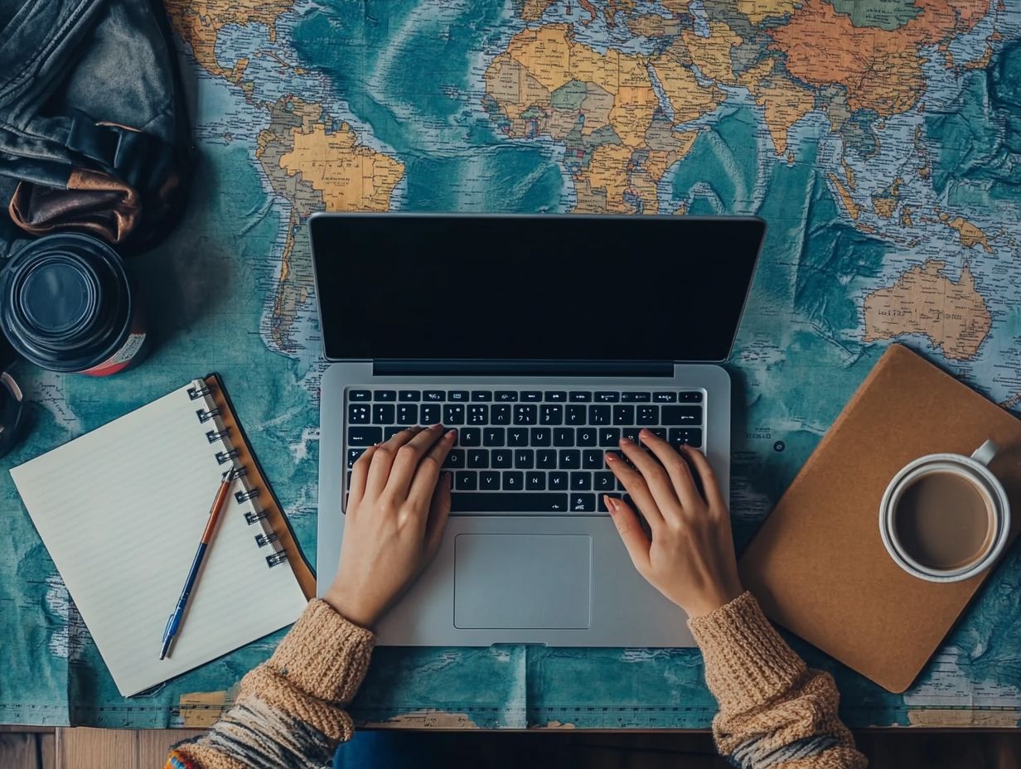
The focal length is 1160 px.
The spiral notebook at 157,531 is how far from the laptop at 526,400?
Estimated: 29.7cm.
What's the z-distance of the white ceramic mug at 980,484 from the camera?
84.2cm from the camera.
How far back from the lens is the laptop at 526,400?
Estimated at 88.1cm.
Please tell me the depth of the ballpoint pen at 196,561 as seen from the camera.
Roughly 87.7cm.
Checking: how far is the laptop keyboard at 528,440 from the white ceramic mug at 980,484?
Just about 33.0cm.
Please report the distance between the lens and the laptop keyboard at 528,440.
It's roughly 87.8cm from the lens.
